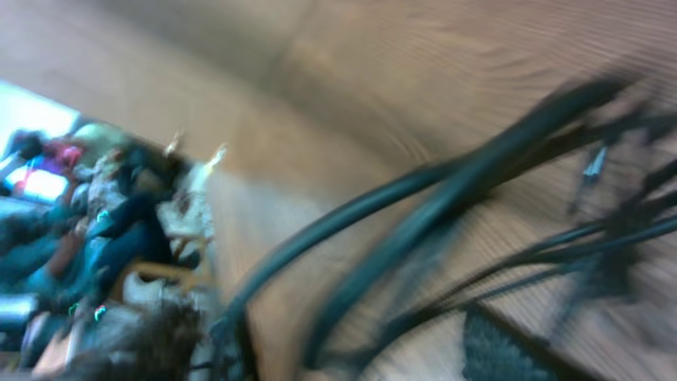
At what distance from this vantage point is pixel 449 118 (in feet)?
1.215

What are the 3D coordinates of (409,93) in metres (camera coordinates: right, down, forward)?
(0.093, -0.118, 0.427)

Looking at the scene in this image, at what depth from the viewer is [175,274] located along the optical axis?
1916 mm

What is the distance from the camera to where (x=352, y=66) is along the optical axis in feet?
1.767

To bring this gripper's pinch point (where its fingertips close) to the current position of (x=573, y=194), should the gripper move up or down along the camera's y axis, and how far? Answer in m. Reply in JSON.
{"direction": "up", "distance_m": 0.031}

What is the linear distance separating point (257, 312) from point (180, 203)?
9.090 feet

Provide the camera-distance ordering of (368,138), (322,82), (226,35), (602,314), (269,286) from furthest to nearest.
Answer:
(226,35) > (322,82) > (269,286) > (368,138) > (602,314)

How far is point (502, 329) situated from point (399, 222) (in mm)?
296

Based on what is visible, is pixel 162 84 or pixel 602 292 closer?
pixel 602 292

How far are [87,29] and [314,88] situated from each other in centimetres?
42.3

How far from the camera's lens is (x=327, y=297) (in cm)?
41.3

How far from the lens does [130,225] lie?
1.833m

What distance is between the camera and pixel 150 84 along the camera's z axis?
69.6 cm

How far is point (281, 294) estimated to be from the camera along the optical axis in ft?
1.569

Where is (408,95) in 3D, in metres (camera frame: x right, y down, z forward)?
(0.091, -0.116, 0.427)

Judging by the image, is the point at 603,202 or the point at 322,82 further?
the point at 322,82

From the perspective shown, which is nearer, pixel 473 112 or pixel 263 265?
pixel 473 112

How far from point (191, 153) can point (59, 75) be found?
0.922 feet

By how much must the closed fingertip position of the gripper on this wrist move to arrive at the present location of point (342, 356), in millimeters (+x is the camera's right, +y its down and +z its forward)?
(8, 146, 274)

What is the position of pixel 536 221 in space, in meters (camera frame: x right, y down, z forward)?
(0.161, 0.026, 0.273)

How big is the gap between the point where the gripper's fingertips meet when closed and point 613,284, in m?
0.229

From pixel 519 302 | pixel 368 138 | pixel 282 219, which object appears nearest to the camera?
pixel 519 302

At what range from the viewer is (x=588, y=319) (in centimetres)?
22.9

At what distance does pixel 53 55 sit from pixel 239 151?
36.6 cm

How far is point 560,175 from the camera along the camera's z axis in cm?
27.2

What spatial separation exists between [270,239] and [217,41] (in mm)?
432

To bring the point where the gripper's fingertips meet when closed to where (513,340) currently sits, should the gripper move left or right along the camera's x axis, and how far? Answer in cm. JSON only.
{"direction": "right", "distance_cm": 3.8}
